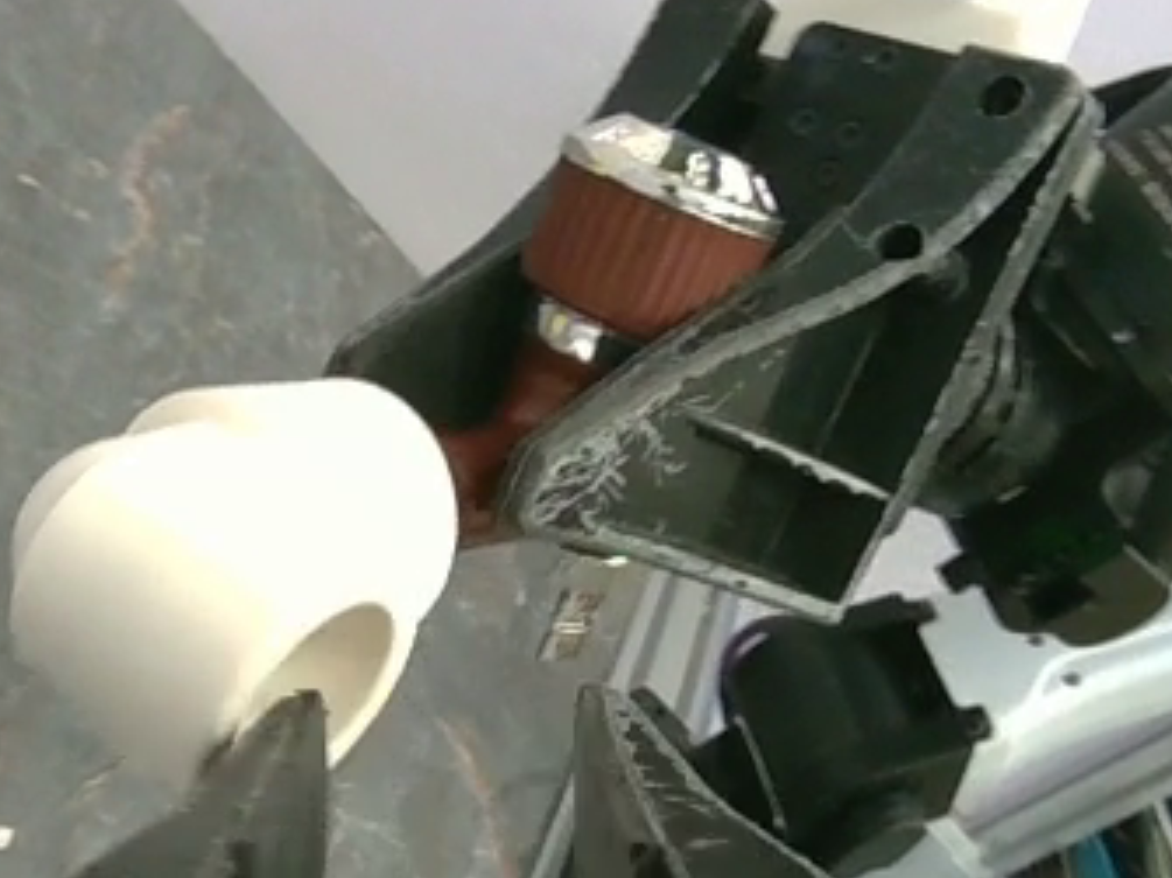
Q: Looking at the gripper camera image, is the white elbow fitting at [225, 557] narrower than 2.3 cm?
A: no
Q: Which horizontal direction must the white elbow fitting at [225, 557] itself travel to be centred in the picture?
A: right
